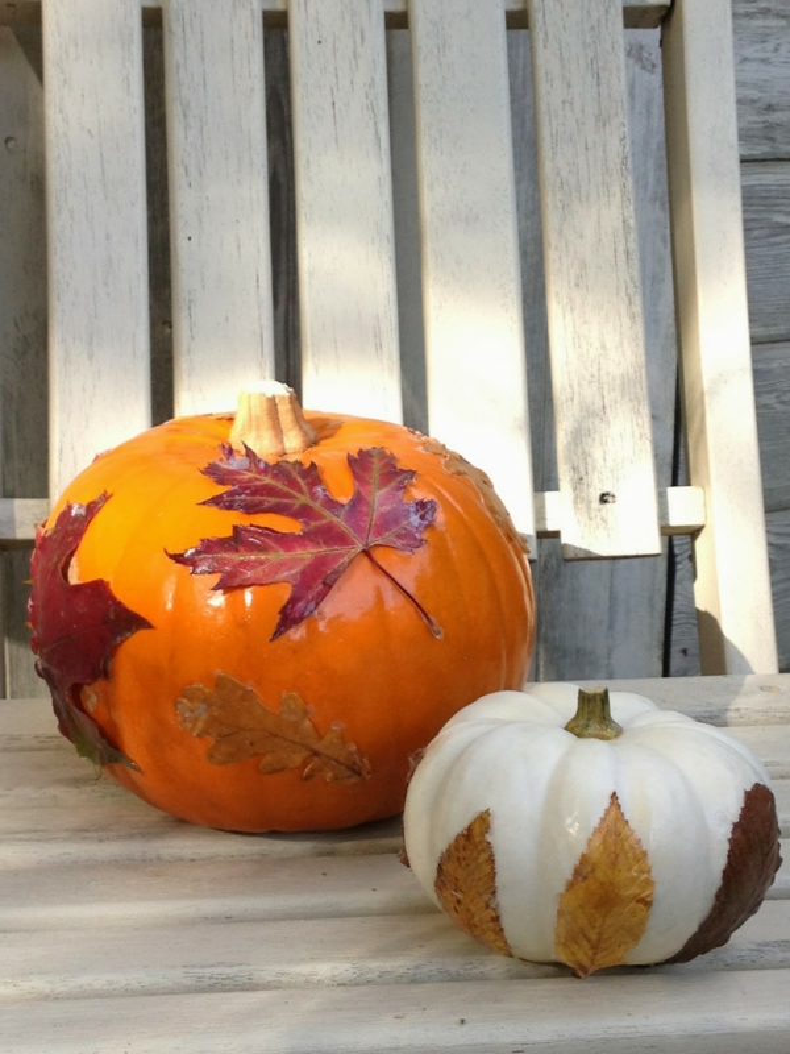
The brown leaf located at (x=266, y=733) and the white pumpkin located at (x=591, y=829) sit about 0.187 m from each other.
The estimated distance from the decoupage leaf on pumpkin located at (x=317, y=526) to the spot at pixel (x=236, y=364) is 0.338 m.
The image puts the spot at pixel (x=220, y=656) at a depth of 0.798 m.
The camera is separated from the brown leaf located at (x=266, y=733) by 0.801 m.
From the lens, the decoupage leaf on pumpkin located at (x=317, y=526) is about 0.807 m away.
